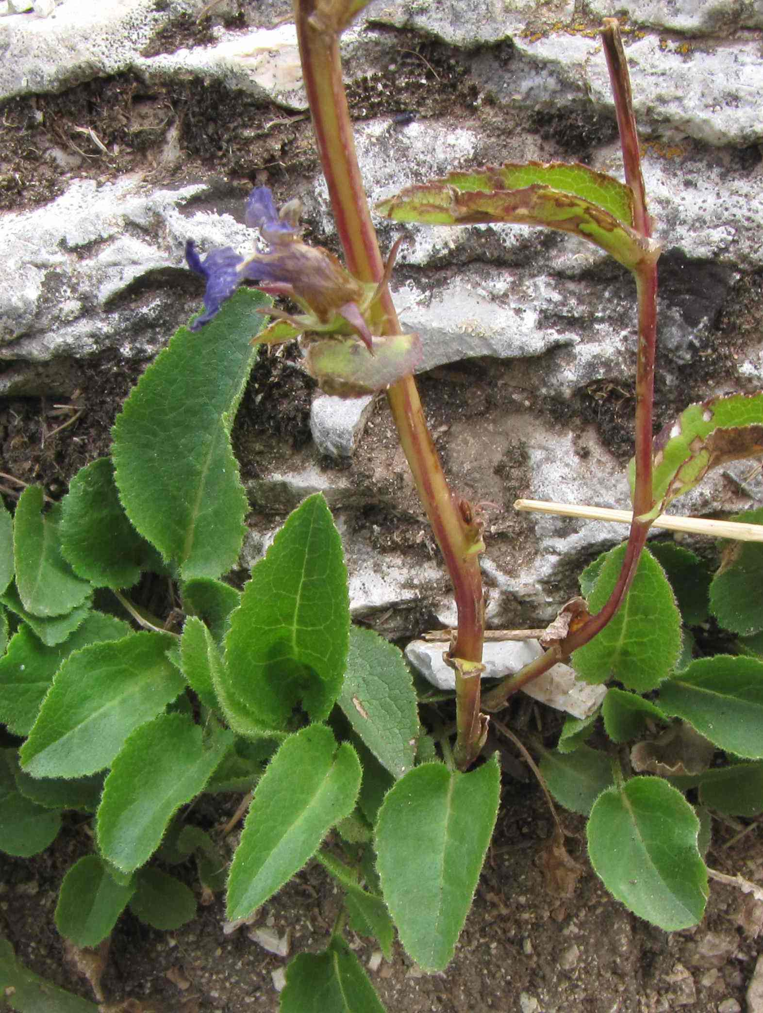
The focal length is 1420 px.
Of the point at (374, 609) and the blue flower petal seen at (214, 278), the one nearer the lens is the blue flower petal seen at (214, 278).
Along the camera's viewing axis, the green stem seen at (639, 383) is 28.8 centimetres out.
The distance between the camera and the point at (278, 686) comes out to 35.5 centimetres.
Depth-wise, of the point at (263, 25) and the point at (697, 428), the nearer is the point at (697, 428).
